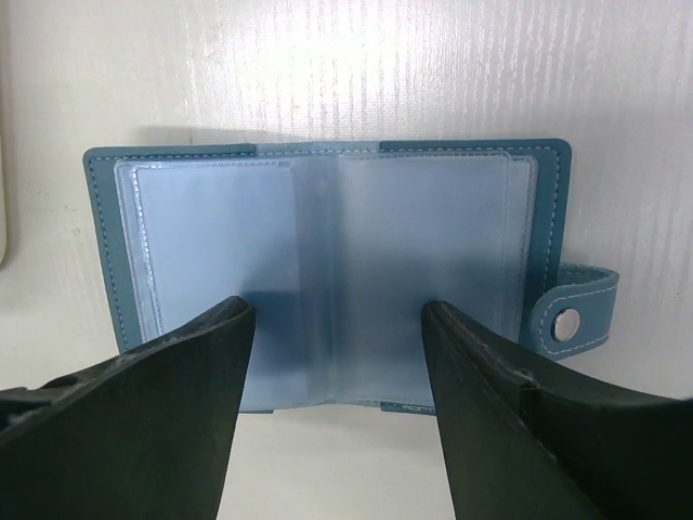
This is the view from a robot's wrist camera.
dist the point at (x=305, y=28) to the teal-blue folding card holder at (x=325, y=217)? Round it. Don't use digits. six centimetres
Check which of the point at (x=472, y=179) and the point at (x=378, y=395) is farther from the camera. the point at (x=378, y=395)
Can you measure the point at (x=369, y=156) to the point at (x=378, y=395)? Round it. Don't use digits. nine centimetres
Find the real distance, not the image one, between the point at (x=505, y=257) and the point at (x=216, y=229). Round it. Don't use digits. ten centimetres
